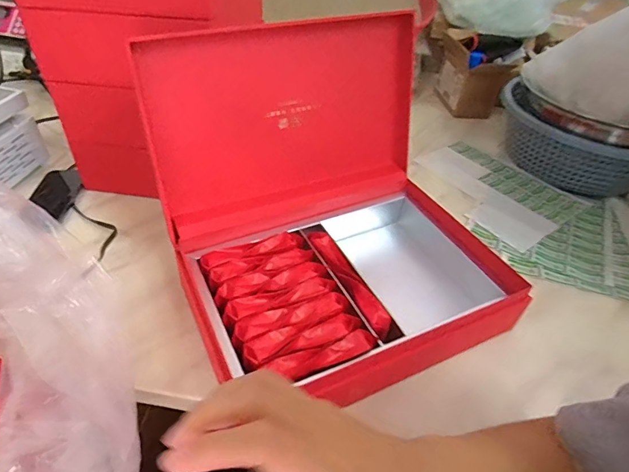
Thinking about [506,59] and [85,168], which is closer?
[85,168]

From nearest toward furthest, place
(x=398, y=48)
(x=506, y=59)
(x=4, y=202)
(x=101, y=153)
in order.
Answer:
(x=4, y=202) < (x=398, y=48) < (x=101, y=153) < (x=506, y=59)

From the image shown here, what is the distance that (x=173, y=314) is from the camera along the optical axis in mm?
528

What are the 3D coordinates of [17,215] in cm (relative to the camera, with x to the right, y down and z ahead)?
(-25.4, -1.7, 34.5)

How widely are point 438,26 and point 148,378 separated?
3.359 ft

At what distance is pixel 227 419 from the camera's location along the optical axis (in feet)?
0.638

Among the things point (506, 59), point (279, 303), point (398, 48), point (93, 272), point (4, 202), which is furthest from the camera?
point (506, 59)

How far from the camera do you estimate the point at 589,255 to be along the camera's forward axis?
2.213ft

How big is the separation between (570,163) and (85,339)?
0.792 m

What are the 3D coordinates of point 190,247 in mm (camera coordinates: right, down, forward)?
(-155, 15, 517)

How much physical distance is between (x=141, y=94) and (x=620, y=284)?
686 millimetres

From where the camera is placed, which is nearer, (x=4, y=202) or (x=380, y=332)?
(x=4, y=202)

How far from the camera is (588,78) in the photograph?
0.795 m

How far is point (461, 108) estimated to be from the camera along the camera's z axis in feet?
3.354

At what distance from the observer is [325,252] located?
540mm

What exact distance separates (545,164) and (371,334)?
0.553m

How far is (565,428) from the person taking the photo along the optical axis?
328mm

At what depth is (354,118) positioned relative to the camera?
0.612m

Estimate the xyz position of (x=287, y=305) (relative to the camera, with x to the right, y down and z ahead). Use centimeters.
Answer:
(-3.1, 7.8, 47.5)

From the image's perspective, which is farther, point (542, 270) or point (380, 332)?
point (542, 270)

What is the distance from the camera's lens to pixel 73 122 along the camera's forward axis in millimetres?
586

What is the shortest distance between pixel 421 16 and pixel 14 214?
48.67 inches

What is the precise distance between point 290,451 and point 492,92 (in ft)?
3.203
